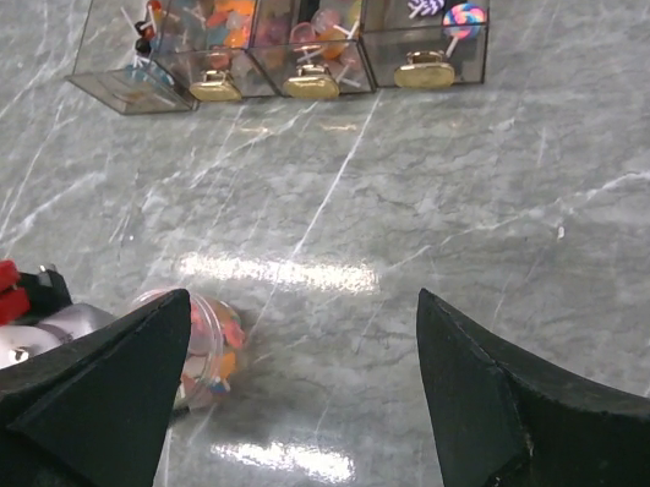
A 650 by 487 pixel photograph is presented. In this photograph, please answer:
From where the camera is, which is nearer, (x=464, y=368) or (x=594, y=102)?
(x=464, y=368)

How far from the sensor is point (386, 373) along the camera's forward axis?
32.0cm

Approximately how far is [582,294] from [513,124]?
12.2cm

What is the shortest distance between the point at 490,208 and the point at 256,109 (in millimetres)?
202

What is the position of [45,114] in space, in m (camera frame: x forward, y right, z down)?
(0.468, -0.276, -0.128)

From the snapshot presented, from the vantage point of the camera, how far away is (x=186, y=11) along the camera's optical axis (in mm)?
433

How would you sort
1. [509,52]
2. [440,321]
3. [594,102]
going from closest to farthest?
[440,321] → [594,102] → [509,52]

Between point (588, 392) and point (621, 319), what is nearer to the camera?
point (588, 392)

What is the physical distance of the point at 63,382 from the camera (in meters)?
0.079

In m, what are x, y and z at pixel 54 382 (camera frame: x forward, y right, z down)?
(0.078, -0.044, 0.023)

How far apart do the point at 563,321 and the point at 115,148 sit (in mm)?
386

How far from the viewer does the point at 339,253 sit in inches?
13.71

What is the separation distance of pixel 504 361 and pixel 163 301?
3.40 inches

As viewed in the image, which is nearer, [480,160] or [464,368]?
[464,368]

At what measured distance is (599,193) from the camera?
30.7 cm

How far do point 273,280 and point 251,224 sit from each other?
4.9 cm

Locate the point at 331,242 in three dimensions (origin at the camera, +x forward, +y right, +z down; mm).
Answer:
(352, 4, 0)

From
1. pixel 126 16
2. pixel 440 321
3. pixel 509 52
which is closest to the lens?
pixel 440 321

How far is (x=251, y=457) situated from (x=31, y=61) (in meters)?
0.452

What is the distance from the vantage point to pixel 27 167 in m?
0.459

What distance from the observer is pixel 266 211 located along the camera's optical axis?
37.3cm

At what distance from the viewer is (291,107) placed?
38.7 centimetres

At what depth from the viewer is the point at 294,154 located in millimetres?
377
